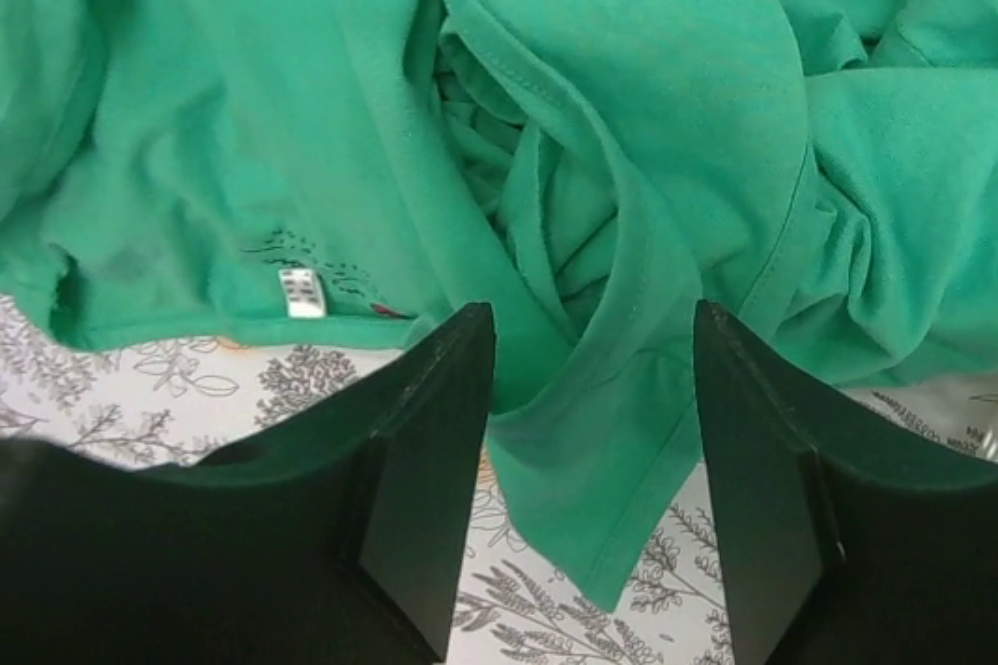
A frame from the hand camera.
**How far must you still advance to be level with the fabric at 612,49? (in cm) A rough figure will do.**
5

